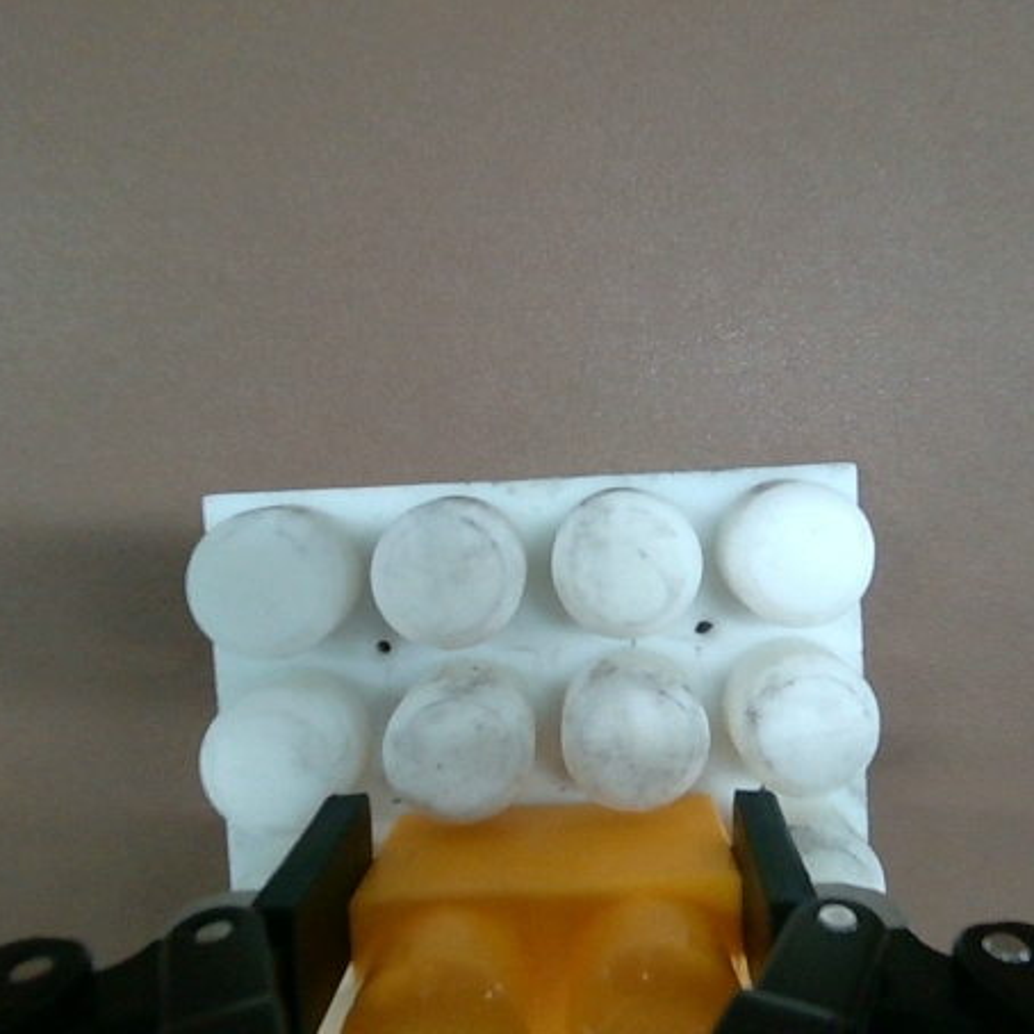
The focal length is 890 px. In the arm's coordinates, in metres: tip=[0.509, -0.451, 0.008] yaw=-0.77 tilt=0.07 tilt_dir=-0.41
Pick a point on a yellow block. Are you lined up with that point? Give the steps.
Yellow block: at (545, 909)
Going straight down, the gripper lands at: (553, 830)
Gap right in the image ≈ -0.001 m
Gap up in the image ≈ -0.001 m
Image right, in the arm's axes = (cos(yaw), sin(yaw)) = (cos(-0.77), sin(-0.77)) = (0.718, -0.696)
Image up, in the arm's axes = (-sin(yaw), cos(yaw)) = (0.696, 0.718)
Move = gap right · image right + gap up · image up = -0.001 · (0.718, -0.696) + (-0.001) · (0.696, 0.718) = (-0.001, 0.000) m
Goal = tip + move = (0.509, -0.451) + (-0.001, 0.000) = (0.508, -0.451) m
Length of the move = √((-0.001)² + 0.000²) = 0.001 m
Lined up (within 0.02 m)? 0.001 < 0.02, so yes
